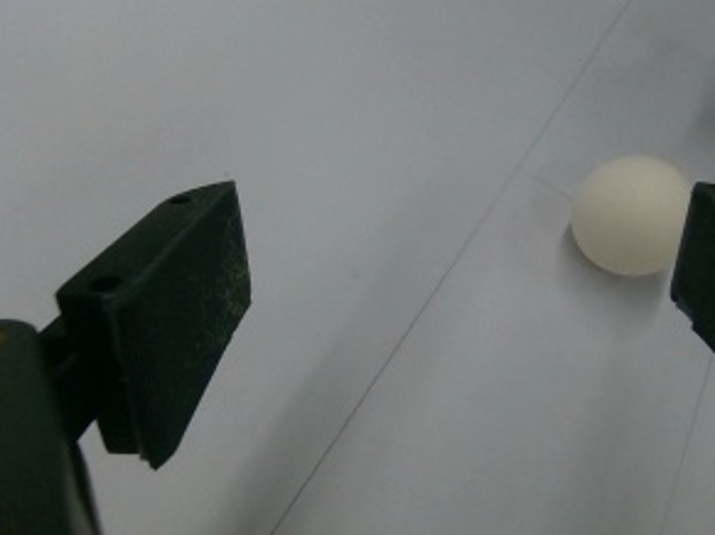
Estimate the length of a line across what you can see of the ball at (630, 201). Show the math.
Physical size ≈ 4.0 cm
Edges: (614, 274), (641, 155)
Size in the image = √((641 - 614)² + (274 - 155)²) = 122 px
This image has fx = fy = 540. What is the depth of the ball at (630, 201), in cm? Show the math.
Depth = focal length × physical size / size in the image = 540 × 4.0 / 122 = 17.7 cm
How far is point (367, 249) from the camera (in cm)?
17.5
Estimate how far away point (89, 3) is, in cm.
20.2
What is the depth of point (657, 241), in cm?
16.4
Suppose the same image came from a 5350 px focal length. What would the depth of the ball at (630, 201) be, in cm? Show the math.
Depth = focal length × physical size / size in the image = 5350 × 4.0 / 122 = 175.4 cm
